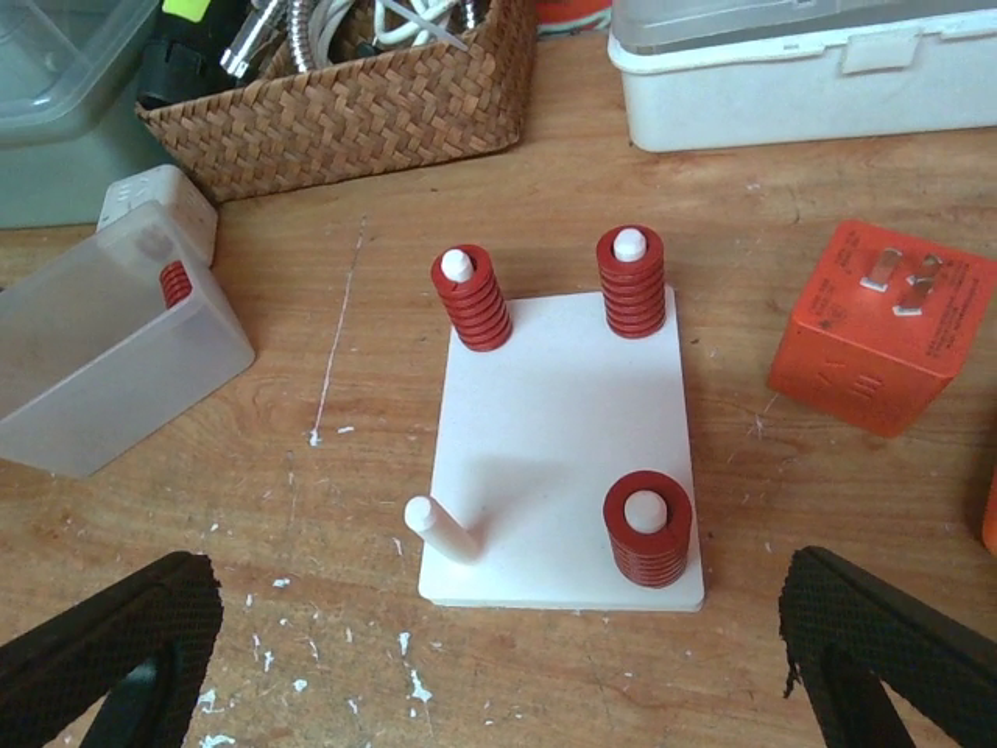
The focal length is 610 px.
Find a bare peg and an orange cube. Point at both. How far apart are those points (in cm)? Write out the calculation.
Bare peg: at (440, 532), depth ≈ 22.9 cm
Orange cube: at (888, 326), depth ≈ 22.8 cm
Difference across the image ≈ 18.7 cm
Depth difference = 22.9 - 22.8 = 0.1 cm
Straight-line distance = √(difference across the image² + depth difference²) = √(18.7² + 0.1²) = 18.7 cm
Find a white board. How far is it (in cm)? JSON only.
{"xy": [569, 452], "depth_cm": 28.3}
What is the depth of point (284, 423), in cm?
35.2
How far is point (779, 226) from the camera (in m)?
0.337
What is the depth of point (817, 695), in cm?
8.5
